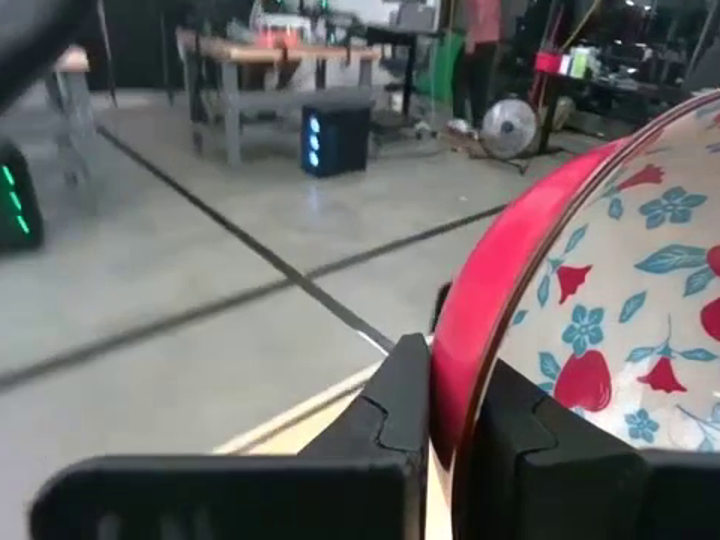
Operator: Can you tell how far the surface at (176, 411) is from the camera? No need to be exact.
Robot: 168 cm
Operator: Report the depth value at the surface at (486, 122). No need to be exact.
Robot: 453 cm
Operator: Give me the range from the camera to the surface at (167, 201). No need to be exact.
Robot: 315 cm
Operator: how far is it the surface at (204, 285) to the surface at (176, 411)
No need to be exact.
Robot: 81 cm
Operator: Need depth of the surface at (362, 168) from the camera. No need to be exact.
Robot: 390 cm
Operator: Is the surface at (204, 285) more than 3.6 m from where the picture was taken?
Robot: No
